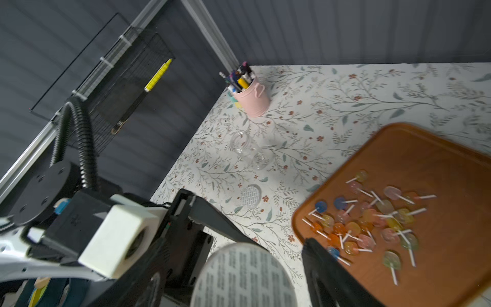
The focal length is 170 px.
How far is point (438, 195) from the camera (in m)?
0.280
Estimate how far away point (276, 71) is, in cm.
65.8
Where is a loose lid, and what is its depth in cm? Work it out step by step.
Pixel: (250, 196)
Edges: (251, 184), (251, 208)
Size in pixels = 208 − 184 = 24 px
Real size ≈ 6.1 cm
Depth = focal length × real size / size in pixels = 170 × 6.1 / 24 = 43.2 cm
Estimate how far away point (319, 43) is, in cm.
51.3
